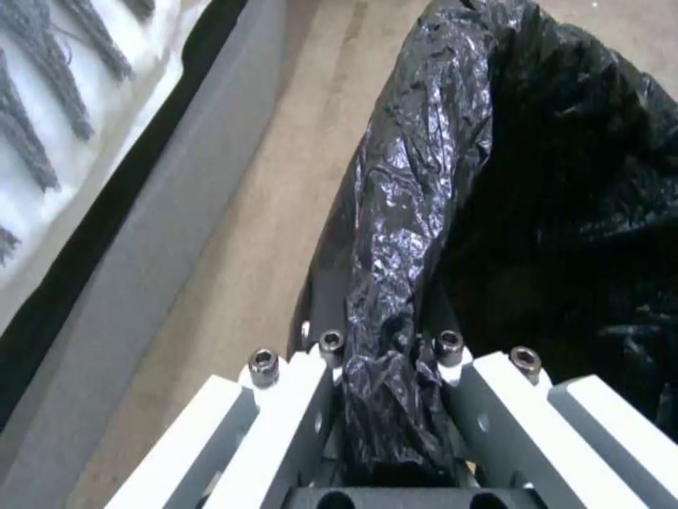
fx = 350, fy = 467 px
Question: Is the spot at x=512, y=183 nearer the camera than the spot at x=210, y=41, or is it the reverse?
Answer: The spot at x=512, y=183

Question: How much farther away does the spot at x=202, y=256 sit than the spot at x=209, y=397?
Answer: 578 millimeters

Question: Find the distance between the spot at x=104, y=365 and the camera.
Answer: 485 millimeters

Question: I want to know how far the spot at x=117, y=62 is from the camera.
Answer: 334 millimeters

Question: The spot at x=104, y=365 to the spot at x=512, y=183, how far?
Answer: 541 millimeters

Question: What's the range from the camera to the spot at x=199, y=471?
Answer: 73 millimeters

